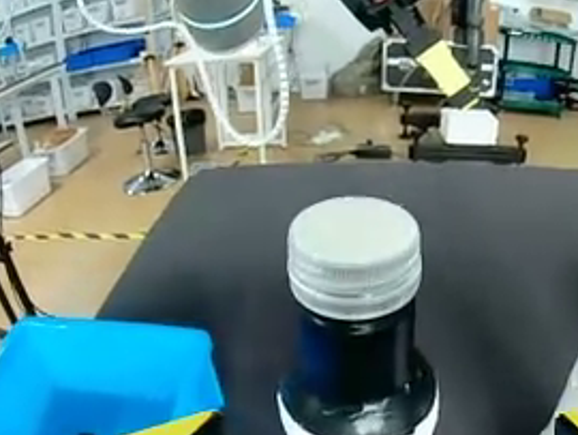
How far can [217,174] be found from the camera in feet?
2.209

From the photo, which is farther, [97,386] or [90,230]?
[90,230]

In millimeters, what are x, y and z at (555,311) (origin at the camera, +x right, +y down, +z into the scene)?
(241, 85, 356)

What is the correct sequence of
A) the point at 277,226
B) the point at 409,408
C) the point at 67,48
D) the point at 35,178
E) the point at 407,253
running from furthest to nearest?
the point at 67,48 → the point at 35,178 → the point at 277,226 → the point at 409,408 → the point at 407,253

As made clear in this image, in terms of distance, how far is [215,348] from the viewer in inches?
14.32

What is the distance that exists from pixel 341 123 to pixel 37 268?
227.0cm

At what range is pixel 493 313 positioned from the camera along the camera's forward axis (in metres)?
0.365

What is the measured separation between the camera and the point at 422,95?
3506 mm

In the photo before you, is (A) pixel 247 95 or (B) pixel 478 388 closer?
(B) pixel 478 388

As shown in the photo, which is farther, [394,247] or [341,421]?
[341,421]

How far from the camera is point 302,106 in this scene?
3733 millimetres

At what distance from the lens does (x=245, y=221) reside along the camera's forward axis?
543 millimetres

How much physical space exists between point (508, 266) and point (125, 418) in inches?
15.14

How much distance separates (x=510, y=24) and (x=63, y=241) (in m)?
3.848

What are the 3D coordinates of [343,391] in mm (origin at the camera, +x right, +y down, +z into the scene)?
(16, 55, 136)

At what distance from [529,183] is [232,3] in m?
0.472

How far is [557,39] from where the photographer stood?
3.362 m

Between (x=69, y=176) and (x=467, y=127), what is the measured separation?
2.553 metres

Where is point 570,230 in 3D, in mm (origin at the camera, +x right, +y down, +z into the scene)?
(337, 10, 472)

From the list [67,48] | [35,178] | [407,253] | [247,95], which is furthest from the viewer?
[67,48]

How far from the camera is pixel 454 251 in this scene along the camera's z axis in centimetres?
45.5

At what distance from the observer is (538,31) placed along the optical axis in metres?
3.368

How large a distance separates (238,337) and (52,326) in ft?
0.516
